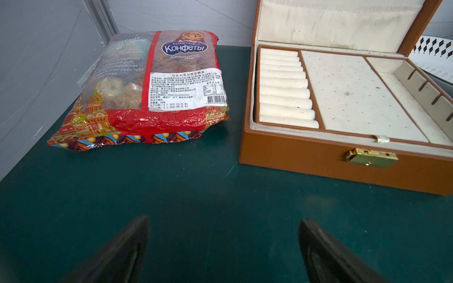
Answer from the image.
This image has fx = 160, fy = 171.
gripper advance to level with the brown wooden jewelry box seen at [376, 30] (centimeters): 21.2
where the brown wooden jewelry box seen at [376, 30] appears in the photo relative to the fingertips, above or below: above
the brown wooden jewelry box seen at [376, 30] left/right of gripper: right
